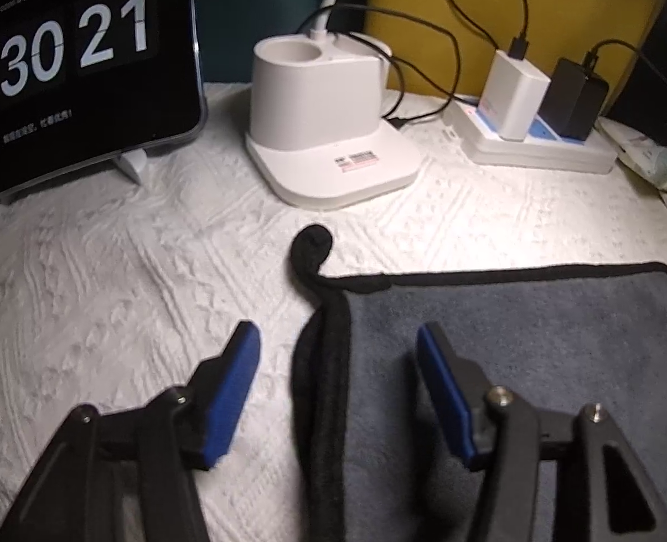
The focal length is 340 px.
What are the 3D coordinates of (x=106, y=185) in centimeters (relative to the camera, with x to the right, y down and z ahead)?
(-15.0, -5.3, 18.1)

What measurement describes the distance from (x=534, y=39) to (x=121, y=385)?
378mm

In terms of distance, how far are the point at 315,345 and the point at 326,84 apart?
14.2 cm

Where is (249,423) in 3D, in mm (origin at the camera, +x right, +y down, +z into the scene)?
(-32, 59, 119)

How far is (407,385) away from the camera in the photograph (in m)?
0.125

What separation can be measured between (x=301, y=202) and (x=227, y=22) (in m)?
0.168

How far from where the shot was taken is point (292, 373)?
0.435 feet

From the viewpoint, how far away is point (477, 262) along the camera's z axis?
17.8cm

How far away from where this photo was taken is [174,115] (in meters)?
0.190

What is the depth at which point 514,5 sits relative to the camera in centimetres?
18.7

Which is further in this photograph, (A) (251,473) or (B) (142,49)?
(B) (142,49)

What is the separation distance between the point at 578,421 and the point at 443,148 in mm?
219

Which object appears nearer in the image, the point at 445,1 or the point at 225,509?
the point at 225,509

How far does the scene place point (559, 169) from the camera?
0.245 metres

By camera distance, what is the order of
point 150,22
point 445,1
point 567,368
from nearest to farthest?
point 567,368, point 150,22, point 445,1

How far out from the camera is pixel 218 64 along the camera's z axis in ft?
0.790

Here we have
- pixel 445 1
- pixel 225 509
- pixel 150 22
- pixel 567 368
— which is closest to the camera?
pixel 225 509

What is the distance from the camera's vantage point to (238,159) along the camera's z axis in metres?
0.207

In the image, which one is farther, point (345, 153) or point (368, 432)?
point (345, 153)

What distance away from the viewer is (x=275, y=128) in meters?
0.191

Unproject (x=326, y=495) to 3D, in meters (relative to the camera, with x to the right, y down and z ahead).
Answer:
(-0.002, 0.072, 0.092)

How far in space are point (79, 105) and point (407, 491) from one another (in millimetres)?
274

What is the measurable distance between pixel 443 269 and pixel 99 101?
9.43 inches
